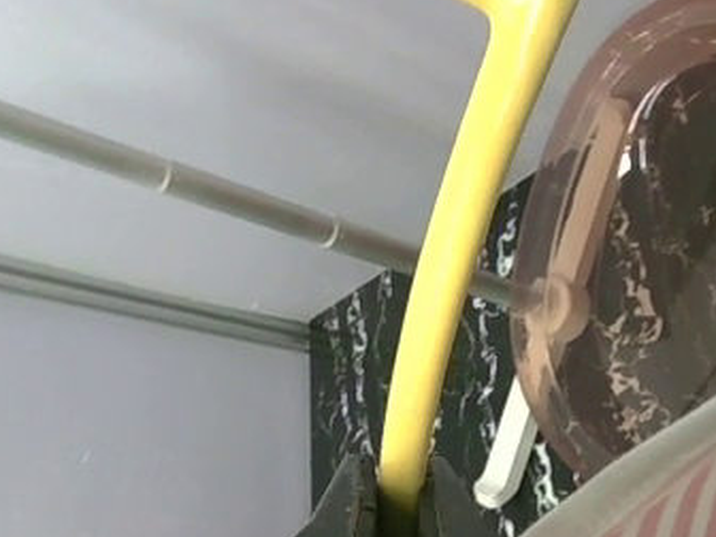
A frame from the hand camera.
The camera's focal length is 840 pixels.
camera-to-point at (x=450, y=461) distance: 32.6in
lens-to-point at (x=303, y=480) distance: 41.9in
lens-to-point at (x=241, y=131) distance: 30.1in
